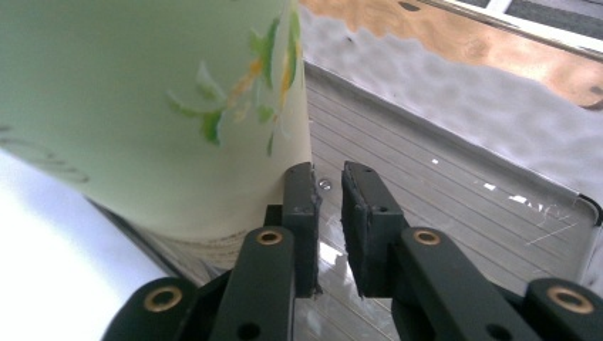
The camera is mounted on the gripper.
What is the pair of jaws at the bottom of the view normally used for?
The jaws are normally used for grasping and holding objects.
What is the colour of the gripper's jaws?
Black
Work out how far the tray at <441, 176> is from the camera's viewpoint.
17.8 cm
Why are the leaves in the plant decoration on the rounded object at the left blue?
The leaves in the decoration are not blue; they are green.
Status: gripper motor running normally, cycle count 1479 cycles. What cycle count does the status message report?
The status message reports a cycle count of 1479 cycles.
